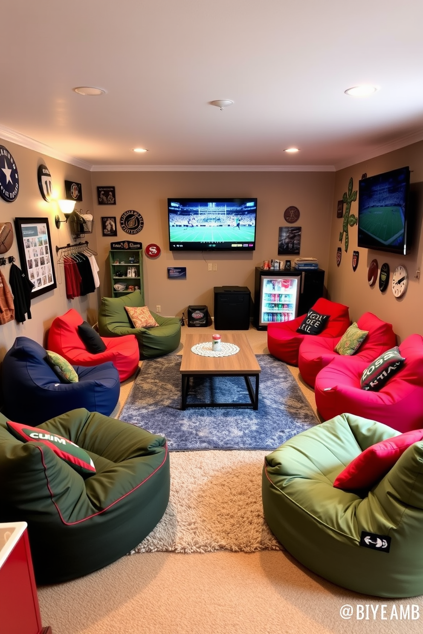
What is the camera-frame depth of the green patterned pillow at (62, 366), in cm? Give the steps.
Edges: (46, 350), (77, 382)
Real span across the line of sight ≈ 40.7 cm
Span in the image = √((77 - 46)² + (382 - 350)²) = 45 px
Focal length ≈ 380 px
Depth = focal length × real span / span in the image = 380 × 40.7 / 45 = 343.7 cm
